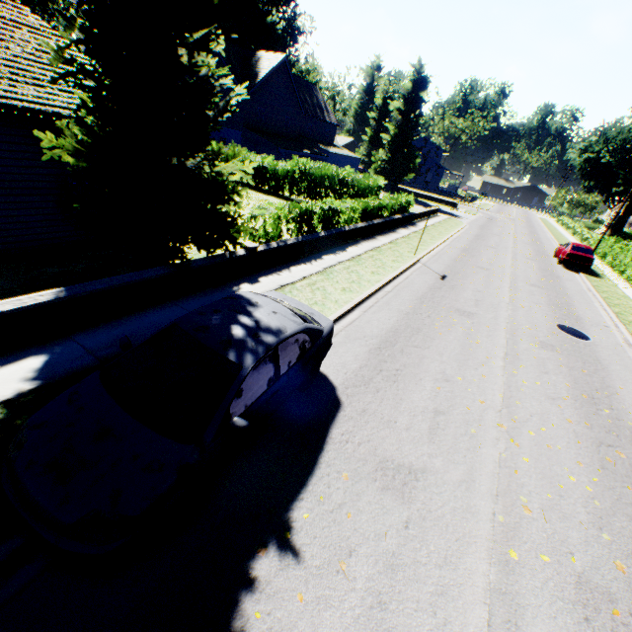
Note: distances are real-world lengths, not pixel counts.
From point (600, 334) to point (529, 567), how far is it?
12.0m

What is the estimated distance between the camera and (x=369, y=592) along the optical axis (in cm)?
350

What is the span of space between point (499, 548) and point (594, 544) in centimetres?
163

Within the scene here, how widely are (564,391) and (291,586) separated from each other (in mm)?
8116

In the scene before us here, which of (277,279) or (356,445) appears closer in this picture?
(356,445)

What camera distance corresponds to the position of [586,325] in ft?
42.4

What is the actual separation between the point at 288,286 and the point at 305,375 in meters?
4.79

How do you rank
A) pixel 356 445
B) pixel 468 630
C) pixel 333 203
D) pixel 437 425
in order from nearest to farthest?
pixel 468 630, pixel 356 445, pixel 437 425, pixel 333 203

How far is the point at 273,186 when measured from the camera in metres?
24.5

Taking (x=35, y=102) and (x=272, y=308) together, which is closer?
(x=272, y=308)

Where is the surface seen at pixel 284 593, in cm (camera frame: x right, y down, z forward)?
(-33, 294, 334)

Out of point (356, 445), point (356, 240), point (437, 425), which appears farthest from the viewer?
point (356, 240)

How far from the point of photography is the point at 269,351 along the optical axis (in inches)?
173

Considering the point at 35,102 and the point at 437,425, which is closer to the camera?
the point at 437,425

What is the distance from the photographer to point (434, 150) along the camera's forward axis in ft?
235

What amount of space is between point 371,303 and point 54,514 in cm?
889

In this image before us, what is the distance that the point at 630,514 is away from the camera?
5.15 meters

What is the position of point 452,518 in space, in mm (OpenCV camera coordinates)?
(1926, 2857, 4449)

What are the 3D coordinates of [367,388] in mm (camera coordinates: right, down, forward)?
(1076, 1506, 6559)

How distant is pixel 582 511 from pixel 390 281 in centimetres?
889

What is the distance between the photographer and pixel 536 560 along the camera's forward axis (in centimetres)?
419

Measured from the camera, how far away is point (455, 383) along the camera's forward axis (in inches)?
290

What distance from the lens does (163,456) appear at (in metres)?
3.28
